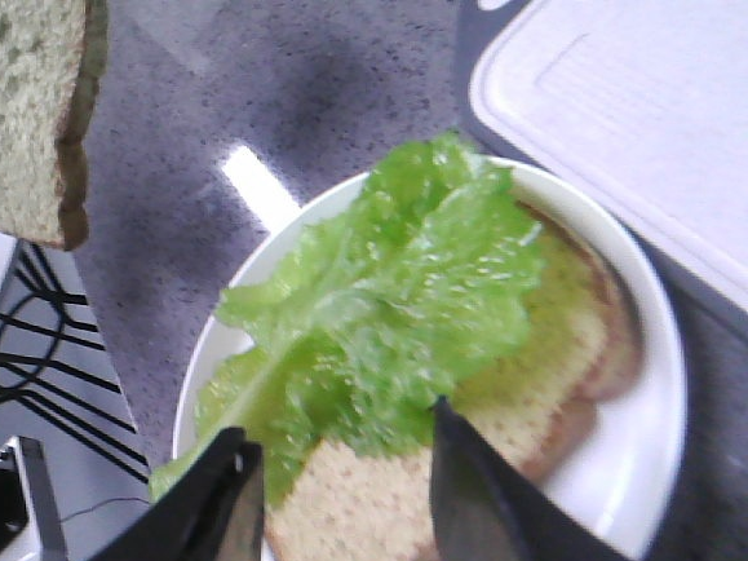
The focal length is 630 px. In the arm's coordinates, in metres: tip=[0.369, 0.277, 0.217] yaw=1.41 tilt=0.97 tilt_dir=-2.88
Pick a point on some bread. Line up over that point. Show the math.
Bread: at (12, 70)
Spot straight below the gripper: (516, 533)
Error right in the image ≈ -0.118 m
Error up in the image ≈ 0.150 m
Image right, in the arm's axes = (cos(yaw), sin(yaw)) = (cos(1.41), sin(1.41)) = (0.160, 0.987)
Image up, in the arm's axes = (-sin(yaw), cos(yaw)) = (-0.987, 0.160)
Move = error right × image right + error up × image up = -0.118 × (0.160, 0.987) + 0.150 × (-0.987, 0.160) = (-0.167, -0.092) m
Goal = tip + move = (0.369, 0.277) + (-0.167, -0.092) = (0.202, 0.185) m
Length of the move = √((-0.167)² + (-0.092)²) = 0.191 m
Lined up before the move (within 0.02 m)? 0.191 ≥ 0.02, so no
